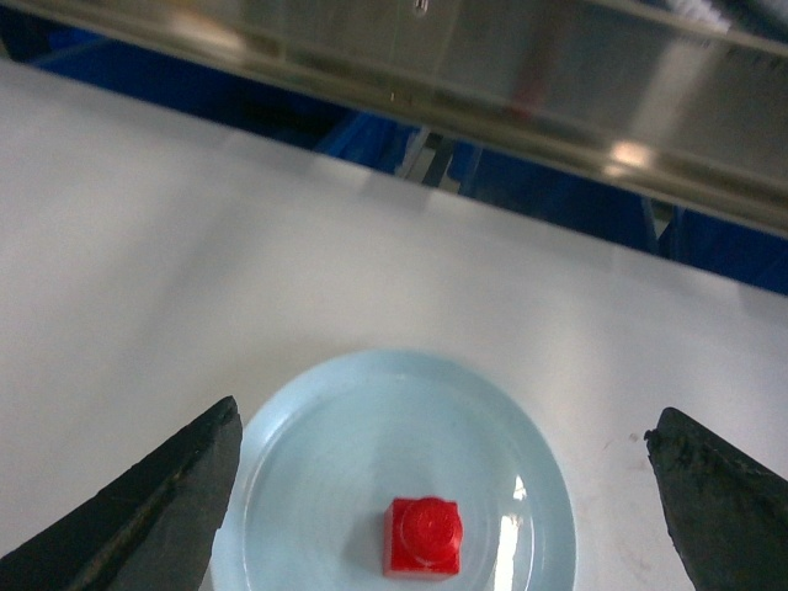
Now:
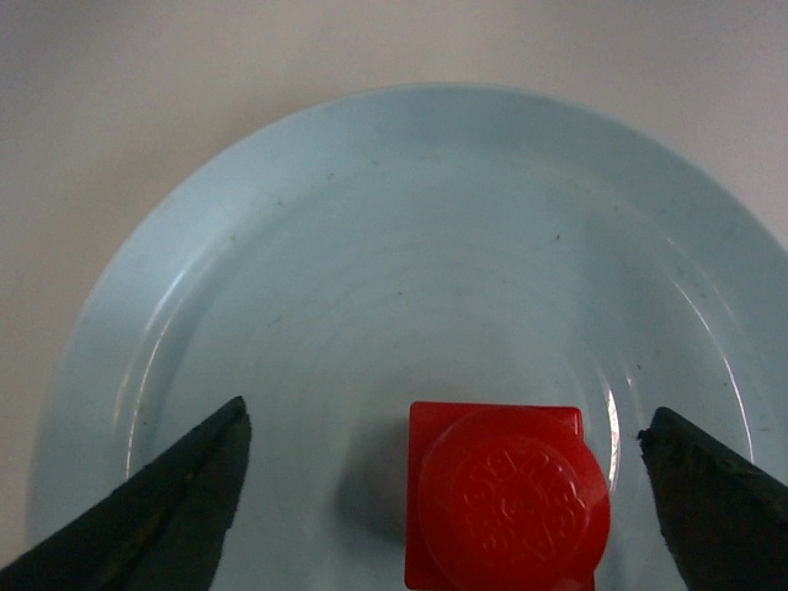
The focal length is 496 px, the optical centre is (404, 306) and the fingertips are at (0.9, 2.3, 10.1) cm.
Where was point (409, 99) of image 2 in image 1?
[388, 354]
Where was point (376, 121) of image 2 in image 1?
[370, 363]
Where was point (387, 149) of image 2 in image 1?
[374, 375]
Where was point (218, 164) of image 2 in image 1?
[295, 381]
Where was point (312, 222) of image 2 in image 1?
[335, 409]
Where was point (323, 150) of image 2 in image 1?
[343, 374]
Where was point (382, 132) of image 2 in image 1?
[373, 368]
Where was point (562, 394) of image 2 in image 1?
[452, 500]
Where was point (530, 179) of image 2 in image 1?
[442, 394]
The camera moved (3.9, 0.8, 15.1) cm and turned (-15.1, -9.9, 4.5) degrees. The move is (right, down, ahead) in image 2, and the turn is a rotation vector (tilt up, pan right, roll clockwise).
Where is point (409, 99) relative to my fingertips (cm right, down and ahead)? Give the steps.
In image 1: (388, 354)
Lens distortion: small
Without the rotation = (388, 354) rotated by (15.1, 9.9, -4.5) degrees = (474, 220)
Parallax in y = 220 - 99 = 121 px
Pixels from centre = 220 - 306 = -86 px
Depth = (focal length × move down - pixels from centre × move ahead) / parallax = (496 × 0.8 - (-86) × 15.1) / 121 = (396.8 - (-1298.6)) / 121 = 1695.4 / 121 = 14.0 cm
Right of the camera = (x - centre x) × depth / focal length = (409 - 404) × 14.0 / 496 = 0.1 cm
Down from the camera = (y - centre y) × depth / focal length = (99 - 306) × 14.0 / 496 = -5.8 cm
Offset = (right, down, depth) - fingertips = (0.1, -5.8, 14.0) - (0.9, 2.3, 10.1) = (-0.8, -8.1, 3.9) cm
Is that point where the fingertips would close? no
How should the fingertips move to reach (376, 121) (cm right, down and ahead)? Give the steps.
In image 1: (370, 363)
Lens distortion: small
Without the rotation = (370, 363) rotated by (15.1, 9.9, -4.5) degrees = (456, 230)
Parallax in y = 230 - 121 = 109 px
Pixels from centre = 230 - 306 = -76 px
Depth = (focal length × move down - pixels from centre × move ahead) / parallax = (496 × 0.8 - (-76) × 15.1) / 109 = (396.8 - (-1147.6)) / 109 = 1544.4 / 109 = 14.2 cm
Right of the camera = (x - centre x) × depth / focal length = (376 - 404) × 14.2 / 496 = -0.8 cm
Down from the camera = (y - centre y) × depth / focal length = (121 - 306) × 14.2 / 496 = -5.3 cm
Offset = (right, down, depth) - fingertips = (-0.8, -5.3, 14.2) - (0.9, 2.3, 10.1) = (-1.7, -7.6, 4.1) cm
Is that point where the fingertips would close? no
